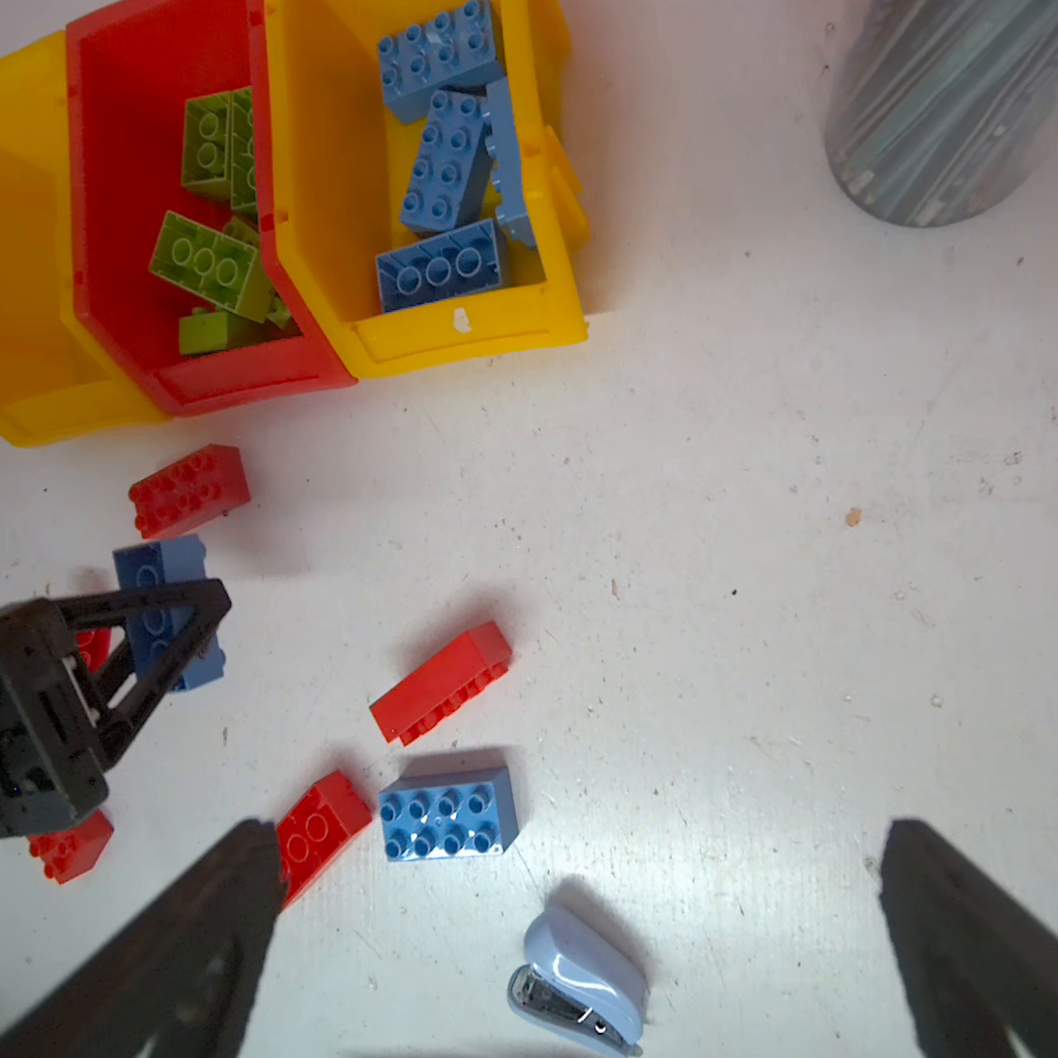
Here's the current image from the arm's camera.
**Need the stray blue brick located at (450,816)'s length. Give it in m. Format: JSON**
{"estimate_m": 0.067}

